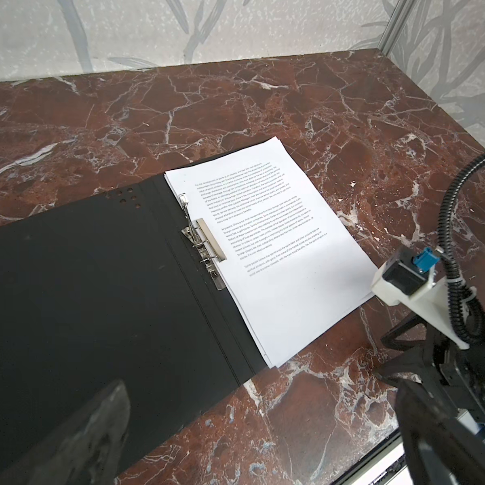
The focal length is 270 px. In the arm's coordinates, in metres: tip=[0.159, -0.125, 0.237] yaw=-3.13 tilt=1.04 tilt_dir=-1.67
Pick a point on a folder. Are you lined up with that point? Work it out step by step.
Folder: pixel (82, 295)
Where the gripper would land if it went straight down: (216, 417)
Error right in the picture ≈ -0.166 m
Error up in the picture ≈ 0.117 m
Picture right, in the arm's axes = (cos(yaw), sin(yaw)) = (cos(-3.13), sin(-3.13)) = (-1.000, -0.012)
Picture up, in the arm's axes = (-sin(yaw), cos(yaw)) = (0.012, -1.000)
Move = error right × picture right + error up × picture up = -0.166 × (-1.000, -0.012) + 0.117 × (0.012, -1.000) = (0.167, -0.115) m
Target = tip + move = (0.159, -0.125) + (0.167, -0.115) = (0.326, -0.240) m
Distance to move = √(0.167² + (-0.115)²) = 0.203 m
Lined up (within 0.02 m)? 0.203 ≥ 0.02, so no
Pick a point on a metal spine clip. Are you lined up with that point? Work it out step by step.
Metal spine clip: pixel (198, 235)
Where the gripper would land if it went straight down: (216, 417)
Error right in the picture ≈ -0.041 m
Error up in the picture ≈ 0.206 m
Picture right, in the arm's axes = (cos(yaw), sin(yaw)) = (cos(-3.13), sin(-3.13)) = (-1.000, -0.012)
Picture up, in the arm's axes = (-sin(yaw), cos(yaw)) = (0.012, -1.000)
Move = error right × picture right + error up × picture up = -0.041 × (-1.000, -0.012) + 0.206 × (0.012, -1.000) = (0.043, -0.206) m
Target = tip + move = (0.159, -0.125) + (0.043, -0.206) = (0.202, -0.331) m
Distance to move = √(0.043² + (-0.206)²) = 0.210 m
Lined up (within 0.02 m)? 0.210 ≥ 0.02, so no
